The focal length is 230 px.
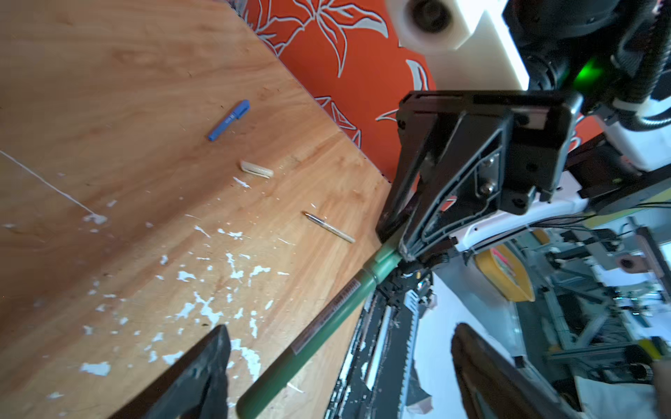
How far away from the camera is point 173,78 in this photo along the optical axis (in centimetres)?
41.2

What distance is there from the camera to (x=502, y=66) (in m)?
0.121

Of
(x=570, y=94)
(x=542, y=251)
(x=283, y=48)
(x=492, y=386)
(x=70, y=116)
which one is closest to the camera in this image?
(x=492, y=386)

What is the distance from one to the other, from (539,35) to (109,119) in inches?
18.46

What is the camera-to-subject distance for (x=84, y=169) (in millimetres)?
273

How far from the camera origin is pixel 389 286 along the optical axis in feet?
1.591

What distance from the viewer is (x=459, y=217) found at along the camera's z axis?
0.485 ft

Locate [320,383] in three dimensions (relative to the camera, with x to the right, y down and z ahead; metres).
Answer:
(-0.027, 0.230, 0.316)

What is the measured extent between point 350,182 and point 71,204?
46.1 cm

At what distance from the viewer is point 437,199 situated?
12.7 cm

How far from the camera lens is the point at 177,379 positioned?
0.067 m

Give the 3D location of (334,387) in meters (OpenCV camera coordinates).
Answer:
(-0.009, 0.243, 0.328)

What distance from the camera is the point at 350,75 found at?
69.2 centimetres

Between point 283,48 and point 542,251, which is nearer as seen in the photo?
point 283,48

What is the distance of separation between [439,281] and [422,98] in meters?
0.557

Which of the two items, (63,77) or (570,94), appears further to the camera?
(63,77)

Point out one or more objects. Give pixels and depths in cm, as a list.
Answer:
- paler green stubby cap [384, 262]: 12.9 cm
- slim green stick pen [312, 337]: 11.0 cm

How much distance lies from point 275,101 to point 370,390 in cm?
56.9
